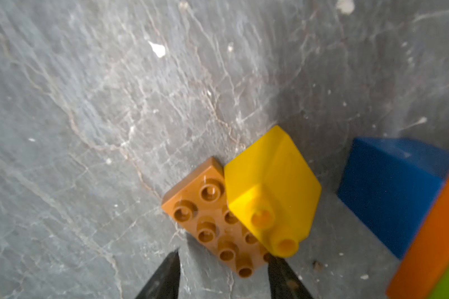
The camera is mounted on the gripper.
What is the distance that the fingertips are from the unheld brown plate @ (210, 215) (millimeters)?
30mm

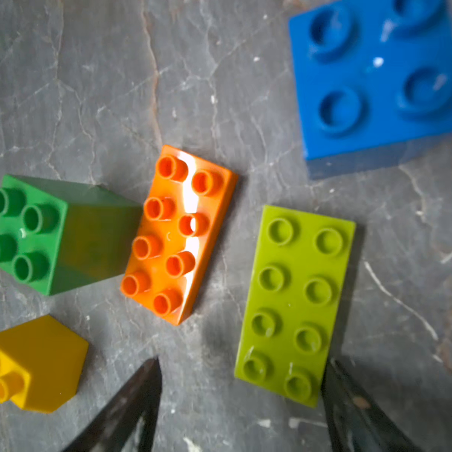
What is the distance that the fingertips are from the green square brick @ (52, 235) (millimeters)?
82mm

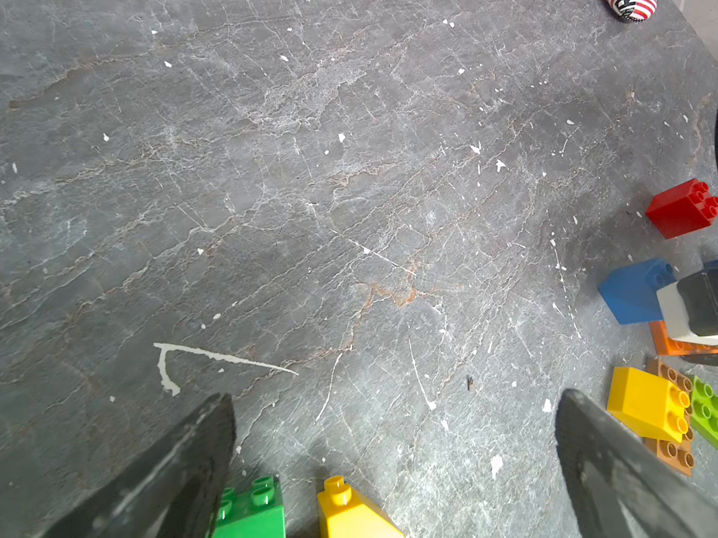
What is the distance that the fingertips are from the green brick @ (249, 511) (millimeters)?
88mm

